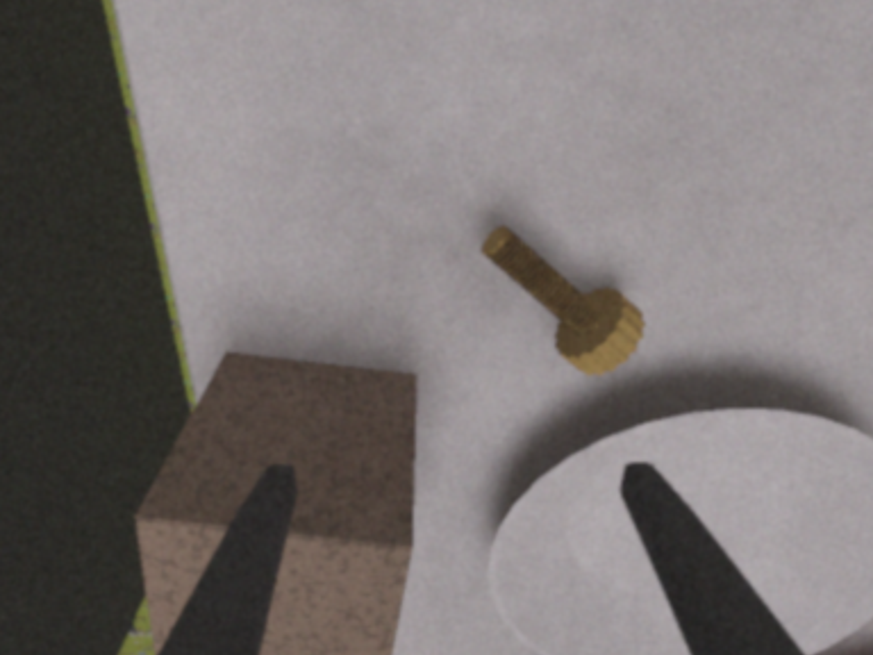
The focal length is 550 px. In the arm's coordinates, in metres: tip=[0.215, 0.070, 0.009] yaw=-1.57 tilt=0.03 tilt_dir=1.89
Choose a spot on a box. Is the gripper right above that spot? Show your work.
Box: pixel (333, 521)
Spot straight below the gripper: (446, 290)
Offset right in the picture ~ -0.032 m
Offset up in the picture ~ -0.033 m
Picture right, in the arm's axes = (cos(yaw), sin(yaw)) = (cos(-1.57), sin(-1.57)) = (0.001, -1.000)
Picture up, in the arm's axes = (-sin(yaw), cos(yaw)) = (1.000, 0.001)
Move = offset right * picture right + offset up * picture up = -0.032 * (0.001, -1.000) + (-0.033) * (1.000, 0.001) = (-0.033, 0.032) m
Target = tip + move = (0.215, 0.070) + (-0.033, 0.032) = (0.182, 0.102) m
Distance to move = sqrt((-0.033)**2 + 0.032**2) = 0.046 m
Lined up (within 0.02 m)? 0.046 >= 0.02, so no
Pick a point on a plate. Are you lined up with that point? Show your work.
Plate: pixel (760, 501)
Spot straight below the gripper: (446, 290)
Offset right in the picture ~ 0.133 m
Offset up in the picture ~ -0.098 m
Picture right, in the arm's axes = (cos(yaw), sin(yaw)) = (cos(-1.57), sin(-1.57)) = (0.001, -1.000)
Picture up, in the arm's axes = (-sin(yaw), cos(yaw)) = (1.000, 0.001)
Move = offset right * picture right + offset up * picture up = 0.133 * (0.001, -1.000) + (-0.098) * (1.000, 0.001) = (-0.098, -0.133) m
Target = tip + move = (0.215, 0.070) + (-0.098, -0.133) = (0.117, -0.063) m
Distance to move = sqrt((-0.098)**2 + (-0.133)**2) = 0.165 m
Lined up (within 0.02 m)? 0.165 >= 0.02, so no
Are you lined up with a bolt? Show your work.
Bolt: pixel (589, 326)
Spot straight below the gripper: (446, 290)
Offset right in the picture ~ 0.046 m
Offset up in the picture ~ -0.001 m
Picture right, in the arm's axes = (cos(yaw), sin(yaw)) = (cos(-1.57), sin(-1.57)) = (0.001, -1.000)
Picture up, in the arm's axes = (-sin(yaw), cos(yaw)) = (1.000, 0.001)
Move = offset right * picture right + offset up * picture up = 0.046 * (0.001, -1.000) + (-0.001) * (1.000, 0.001) = (-0.001, -0.046) m
Target = tip + move = (0.215, 0.070) + (-0.001, -0.046) = (0.214, 0.024) m
Distance to move = sqrt((-0.001)**2 + (-0.046)**2) = 0.046 m
Lined up (within 0.02 m)? 0.046 >= 0.02, so no
